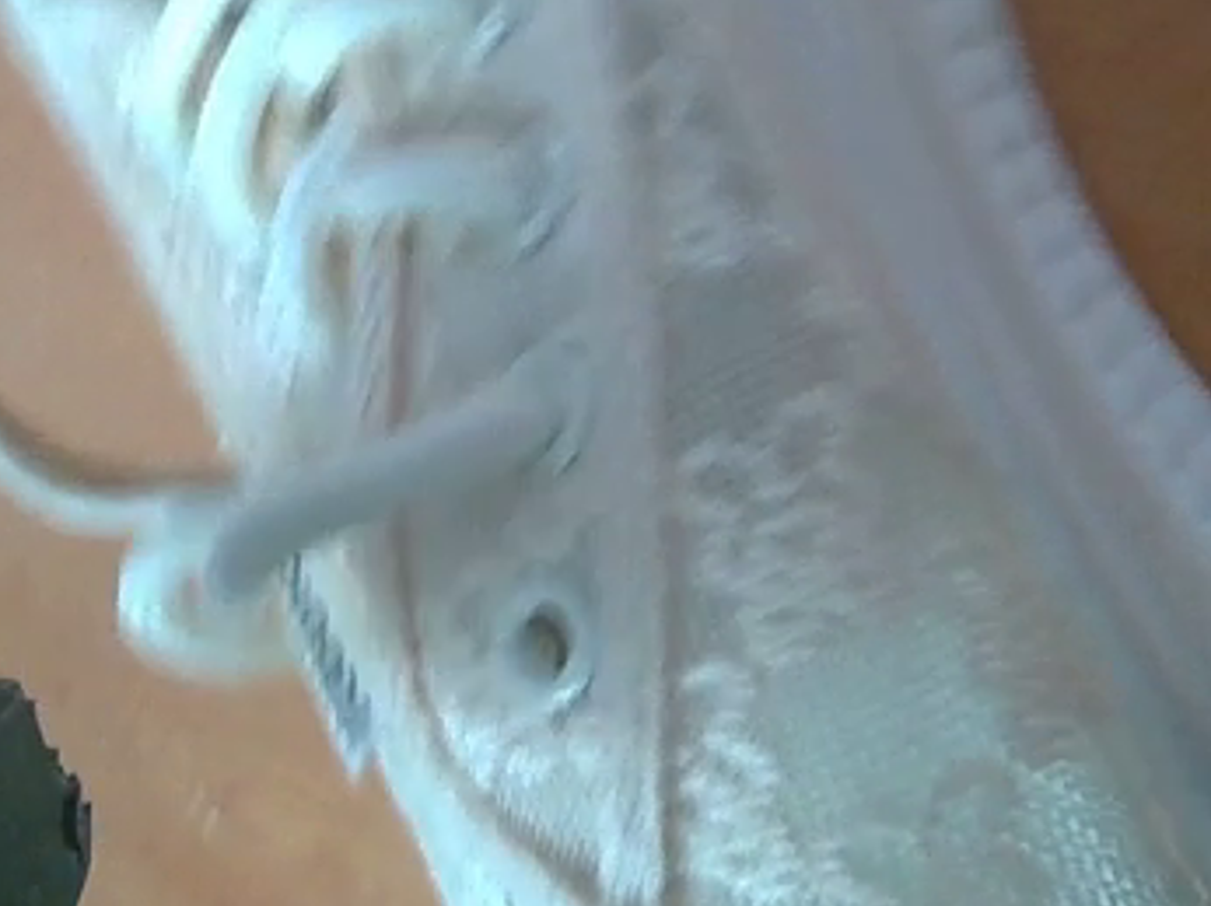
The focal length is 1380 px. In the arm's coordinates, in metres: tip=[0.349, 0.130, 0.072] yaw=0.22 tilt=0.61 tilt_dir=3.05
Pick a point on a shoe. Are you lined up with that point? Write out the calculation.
Shoe: at (841, 662)
Where the gripper would land, going straight down: (842, 610)
Gap right in the image ≈ 0.001 m
Gap up in the image ≈ -0.004 m
Image right, in the arm's axes = (cos(yaw), sin(yaw)) = (cos(0.22), sin(0.22)) = (0.976, 0.218)
Image up, in the arm's axes = (-sin(yaw), cos(yaw)) = (-0.218, 0.976)
Move = gap right · image right + gap up · image up = 0.001 · (0.976, 0.218) + (-0.004) · (-0.218, 0.976) = (0.002, -0.004) m
New position = tip + move = (0.349, 0.130) + (0.002, -0.004) = (0.351, 0.126) m
Distance to move = √(0.002² + (-0.004)²) = 0.004 m
Lined up (within 0.02 m)? 0.004 < 0.02, so yes
